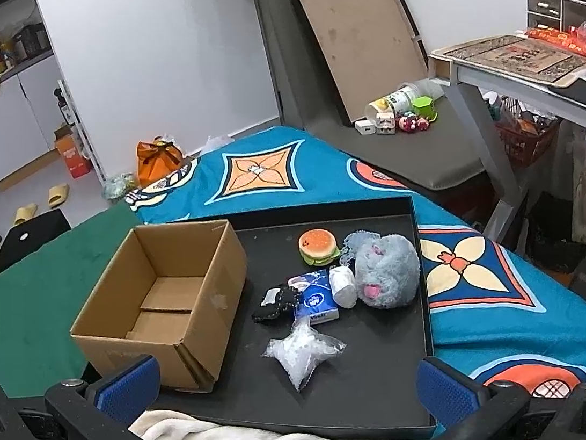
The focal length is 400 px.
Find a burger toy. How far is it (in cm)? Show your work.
Pixel: (319, 247)
Endpoints: (300, 253), (335, 242)
Size in pixels = sqrt((335 - 300)**2 + (253 - 242)**2) = 37 px
Actual size ~ 5.0 cm
Depth = focal length * actual size / size in pixels = 400 * 5.0 / 37 = 54.1 cm
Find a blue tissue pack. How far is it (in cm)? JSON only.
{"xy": [317, 303], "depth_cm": 46.5}
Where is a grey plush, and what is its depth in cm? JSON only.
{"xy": [386, 273], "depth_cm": 42.5}
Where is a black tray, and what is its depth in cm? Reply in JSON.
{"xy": [383, 407], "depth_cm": 37.6}
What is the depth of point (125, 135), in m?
1.577
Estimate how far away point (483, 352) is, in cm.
39.5
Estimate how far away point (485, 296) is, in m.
0.444
